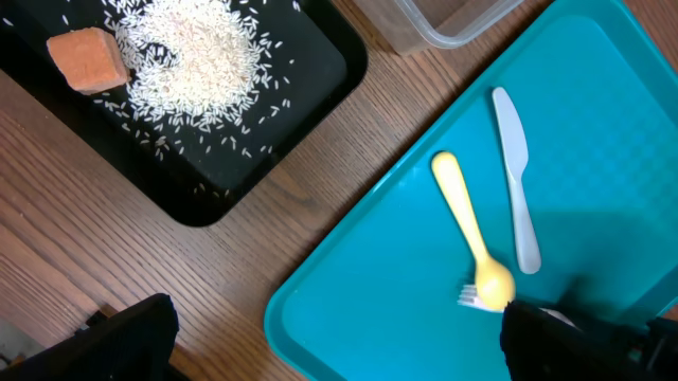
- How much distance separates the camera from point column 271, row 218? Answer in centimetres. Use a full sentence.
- As far as I can tell, point column 271, row 218 is 30 cm from the camera.
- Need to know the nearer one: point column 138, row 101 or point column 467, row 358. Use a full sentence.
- Of point column 138, row 101 and point column 467, row 358, the lower depth value goes to point column 138, row 101.
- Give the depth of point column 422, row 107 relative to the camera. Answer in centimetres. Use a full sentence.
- Relative to the camera, point column 422, row 107 sits at a depth of 29 cm.
